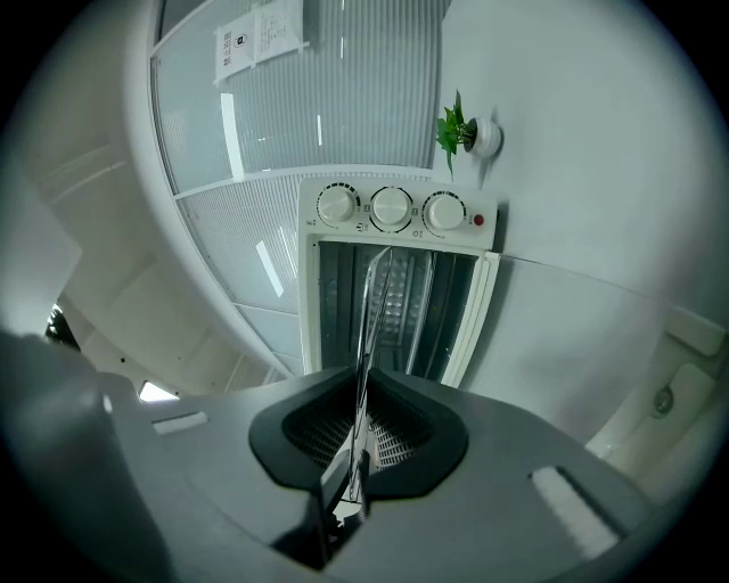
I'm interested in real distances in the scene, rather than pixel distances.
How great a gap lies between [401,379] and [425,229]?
6.29 inches

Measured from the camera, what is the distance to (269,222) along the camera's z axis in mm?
838

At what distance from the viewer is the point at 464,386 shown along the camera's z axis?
0.773 feet

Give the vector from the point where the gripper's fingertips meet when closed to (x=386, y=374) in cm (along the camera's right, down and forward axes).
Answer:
(1.9, -0.2, -1.3)

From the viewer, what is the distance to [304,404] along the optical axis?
0.206 feet

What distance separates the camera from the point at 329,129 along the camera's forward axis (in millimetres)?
519

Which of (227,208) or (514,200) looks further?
(227,208)

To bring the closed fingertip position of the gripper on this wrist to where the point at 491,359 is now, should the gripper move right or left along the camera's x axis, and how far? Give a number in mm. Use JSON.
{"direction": "right", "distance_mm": 173}

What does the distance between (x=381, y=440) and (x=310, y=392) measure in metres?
0.060

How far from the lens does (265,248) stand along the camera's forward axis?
3.172 feet

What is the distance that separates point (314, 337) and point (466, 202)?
0.273 metres

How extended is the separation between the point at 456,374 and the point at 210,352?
11.584ft

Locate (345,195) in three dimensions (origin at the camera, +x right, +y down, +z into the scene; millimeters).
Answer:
(-21, -99, 172)

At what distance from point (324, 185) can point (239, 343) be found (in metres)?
3.087

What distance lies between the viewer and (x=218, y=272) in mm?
1231

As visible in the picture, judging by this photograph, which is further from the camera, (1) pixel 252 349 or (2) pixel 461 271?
(1) pixel 252 349

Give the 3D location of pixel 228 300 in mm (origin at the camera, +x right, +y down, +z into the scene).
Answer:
(-1359, 131, 1441)

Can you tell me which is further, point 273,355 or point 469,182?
point 273,355

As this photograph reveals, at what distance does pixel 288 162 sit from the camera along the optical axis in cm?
61.7

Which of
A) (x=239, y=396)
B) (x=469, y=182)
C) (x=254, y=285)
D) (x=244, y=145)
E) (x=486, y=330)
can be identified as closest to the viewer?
(x=239, y=396)

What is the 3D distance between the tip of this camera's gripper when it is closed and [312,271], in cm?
15.1

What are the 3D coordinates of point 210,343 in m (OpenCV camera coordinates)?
(-2.589, 0.943, 2.216)

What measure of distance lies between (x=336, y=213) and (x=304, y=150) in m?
0.669

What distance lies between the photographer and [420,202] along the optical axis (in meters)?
0.177

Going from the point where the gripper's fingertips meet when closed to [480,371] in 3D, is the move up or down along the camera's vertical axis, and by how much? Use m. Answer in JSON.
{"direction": "down", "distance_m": 0.068}

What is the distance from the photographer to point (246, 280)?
1.222 m

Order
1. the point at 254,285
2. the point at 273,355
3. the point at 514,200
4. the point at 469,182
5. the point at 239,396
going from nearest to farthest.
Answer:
the point at 239,396
the point at 514,200
the point at 469,182
the point at 254,285
the point at 273,355
